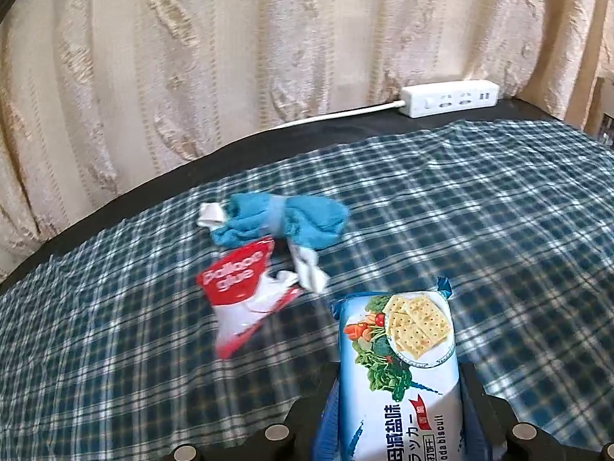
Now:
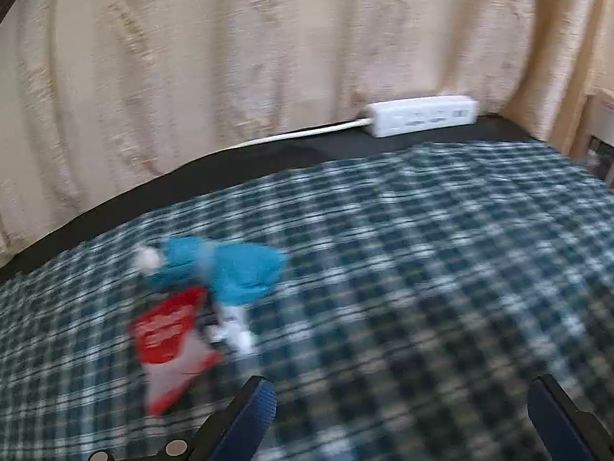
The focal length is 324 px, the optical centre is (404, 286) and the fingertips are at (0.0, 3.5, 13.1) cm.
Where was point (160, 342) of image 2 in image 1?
[230, 286]
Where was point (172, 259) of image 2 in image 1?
[240, 212]
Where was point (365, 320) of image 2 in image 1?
[429, 261]
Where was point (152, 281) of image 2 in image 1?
[216, 236]
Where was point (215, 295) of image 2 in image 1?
[288, 239]
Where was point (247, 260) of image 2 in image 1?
[317, 209]
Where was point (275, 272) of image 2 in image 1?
[341, 224]
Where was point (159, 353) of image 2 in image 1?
[230, 295]
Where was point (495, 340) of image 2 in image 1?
[546, 276]
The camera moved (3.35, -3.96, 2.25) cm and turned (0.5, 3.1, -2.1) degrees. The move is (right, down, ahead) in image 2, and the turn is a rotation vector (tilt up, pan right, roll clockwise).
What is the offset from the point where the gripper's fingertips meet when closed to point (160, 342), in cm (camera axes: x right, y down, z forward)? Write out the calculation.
In image 1: (230, 286)
Lens distortion: too large to triangulate
Depth by eye ~ 16.6 cm
Right of the camera ~ -16.0 cm
Down from the camera ~ 3.7 cm
Offset = (right, down, depth) - fingertips = (-16.0, 3.7, 16.6) - (0.0, 3.5, 13.1) = (-16.0, 0.2, 3.5) cm
Would closing now pinch that exact spot? no
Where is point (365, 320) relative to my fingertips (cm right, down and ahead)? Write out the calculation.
In image 1: (429, 261)
Lens distortion: small
Corrected for the turn = (429, 261) rotated by (-0.5, -3.1, 2.1) degrees = (412, 265)
Shift in y = 265 - 320 = -55 px
Pixels from centre = 265 - 286 = -21 px
Depth = (focal length * move down - pixels from centre * move ahead) / shift = (324 * (-3.96) - (-21) * 2.25) / (-55) = (-1283.04 - (-47.25)) / (-55) = -1235.79 / (-55) = 22.5 cm
Right of the camera = (x - centre x) * depth / focal length = (365 - 404) * 22.5 / 324 = -2.7 cm
Down from the camera = (y - centre y) * depth / focal length = (320 - 286) * 22.5 / 324 = 2.4 cm
Offset = (right, down, depth) - fingertips = (-2.7, 2.4, 22.5) - (0.0, 3.5, 13.1) = (-2.7, -1.1, 9.4) cm
Would closing now pinch that exact spot? no
